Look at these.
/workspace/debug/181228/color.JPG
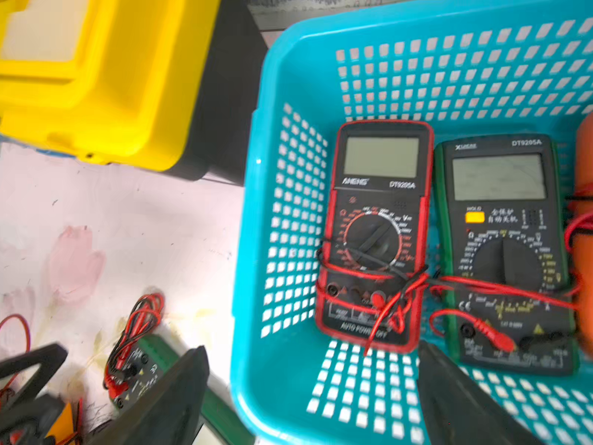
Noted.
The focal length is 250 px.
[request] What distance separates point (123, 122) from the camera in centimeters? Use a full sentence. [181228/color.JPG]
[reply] In camera coordinates, point (123, 122) has a depth of 14.6cm.
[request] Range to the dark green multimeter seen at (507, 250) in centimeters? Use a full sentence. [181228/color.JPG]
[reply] The depth of the dark green multimeter seen at (507, 250) is 17.6cm.
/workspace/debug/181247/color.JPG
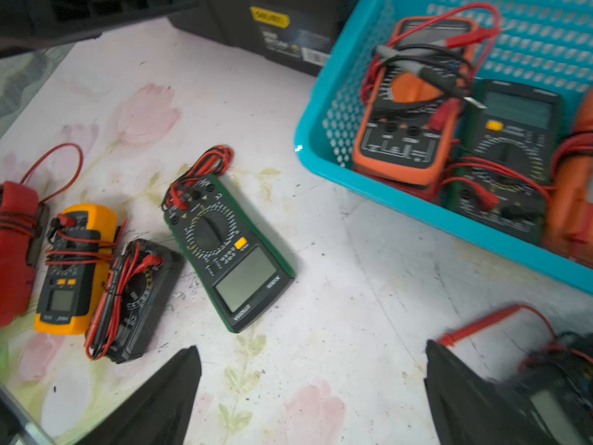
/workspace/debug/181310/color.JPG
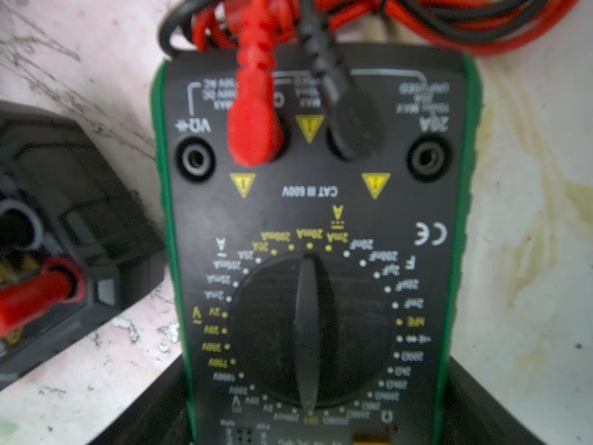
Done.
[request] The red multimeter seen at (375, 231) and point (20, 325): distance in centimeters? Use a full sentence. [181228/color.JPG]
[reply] The actual distance between the red multimeter seen at (375, 231) and point (20, 325) is close to 55.9cm.
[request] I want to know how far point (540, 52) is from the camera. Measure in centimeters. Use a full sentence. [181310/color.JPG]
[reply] Measured from the camera, point (540, 52) is 6.9cm away.
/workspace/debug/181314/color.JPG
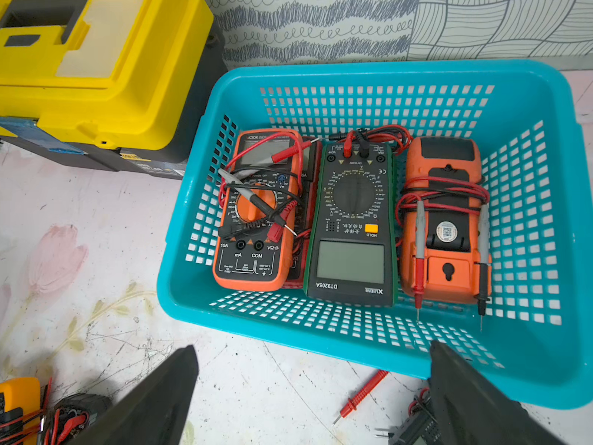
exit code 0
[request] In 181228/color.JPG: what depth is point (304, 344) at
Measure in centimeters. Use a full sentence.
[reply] The depth of point (304, 344) is 21.1cm.
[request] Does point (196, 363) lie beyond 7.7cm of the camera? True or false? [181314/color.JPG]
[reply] True.
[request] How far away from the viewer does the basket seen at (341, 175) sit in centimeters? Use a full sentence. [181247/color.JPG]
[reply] Judging by eye, the basket seen at (341, 175) is 19.3cm from the camera.
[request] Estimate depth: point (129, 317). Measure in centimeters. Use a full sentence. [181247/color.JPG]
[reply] The range from the camera to point (129, 317) is 28.5cm.
